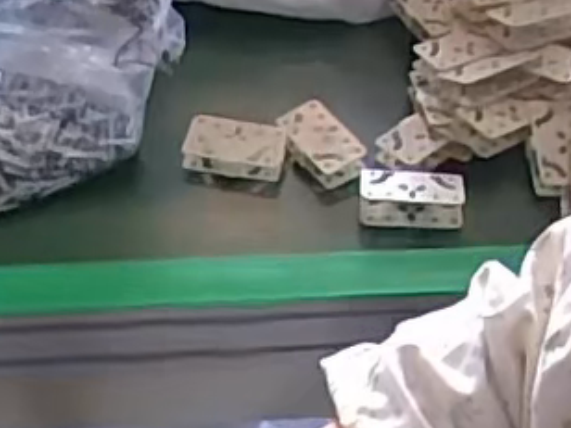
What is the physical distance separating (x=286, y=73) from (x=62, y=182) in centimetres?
24.6

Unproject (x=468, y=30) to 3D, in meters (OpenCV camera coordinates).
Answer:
(0.158, -0.159, 0.893)

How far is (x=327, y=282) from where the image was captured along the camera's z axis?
0.752 metres

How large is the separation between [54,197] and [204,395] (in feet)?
0.677

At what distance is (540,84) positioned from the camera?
0.845 metres

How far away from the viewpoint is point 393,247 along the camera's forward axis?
77.8cm

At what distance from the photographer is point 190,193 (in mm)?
838

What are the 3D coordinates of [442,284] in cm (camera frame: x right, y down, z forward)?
(11.2, 5.0, 74.7)

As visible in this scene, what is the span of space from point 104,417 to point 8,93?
28.7 centimetres

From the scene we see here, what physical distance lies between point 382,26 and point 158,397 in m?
0.392

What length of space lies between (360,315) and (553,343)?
1.275 ft

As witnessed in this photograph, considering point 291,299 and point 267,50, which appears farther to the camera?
point 267,50

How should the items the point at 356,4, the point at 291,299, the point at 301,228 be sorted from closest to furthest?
the point at 291,299
the point at 301,228
the point at 356,4

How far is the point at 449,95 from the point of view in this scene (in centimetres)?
86.2

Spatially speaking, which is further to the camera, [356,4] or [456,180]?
[356,4]

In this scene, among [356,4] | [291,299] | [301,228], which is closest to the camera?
[291,299]

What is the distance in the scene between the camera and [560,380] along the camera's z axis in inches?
14.66

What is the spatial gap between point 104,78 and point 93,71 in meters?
0.014

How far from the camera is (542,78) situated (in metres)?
0.844

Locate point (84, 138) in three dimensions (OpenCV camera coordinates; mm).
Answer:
(-157, -60, 821)

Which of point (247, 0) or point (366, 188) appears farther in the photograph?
point (247, 0)

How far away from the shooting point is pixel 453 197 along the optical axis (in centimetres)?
79.5

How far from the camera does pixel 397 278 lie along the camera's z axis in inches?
29.53
